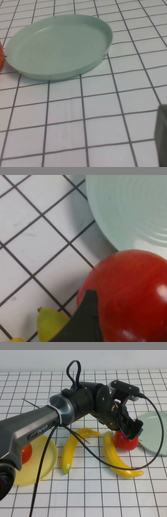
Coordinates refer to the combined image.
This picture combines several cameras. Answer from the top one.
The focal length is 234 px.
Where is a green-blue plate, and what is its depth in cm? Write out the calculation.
Position in the image: (59, 45)
Opposite edges: (7, 61), (112, 34)
Size in pixels = √((112 − 7)² + (61 − 34)²) = 108 px
True size ≈ 18.6 cm
Distance = focal length × true size ÷ size in pixels = 234 × 18.6 ÷ 108 = 40.3 cm
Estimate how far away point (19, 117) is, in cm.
32.0
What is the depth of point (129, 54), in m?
0.394
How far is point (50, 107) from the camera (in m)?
0.326
